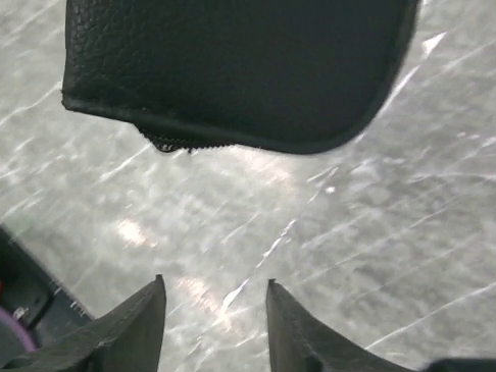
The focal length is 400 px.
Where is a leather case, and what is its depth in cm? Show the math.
Pixel: (278, 75)
Edge pixels: (64, 76), (395, 76)
Apparent size = 395 - 64 = 331 px
Actual size: about 8.6 cm
Depth = focal length * actual size / apparent size = 400 * 8.6 / 331 = 10.4 cm
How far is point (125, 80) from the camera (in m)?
0.096
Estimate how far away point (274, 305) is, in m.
0.124
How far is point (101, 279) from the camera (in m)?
0.432
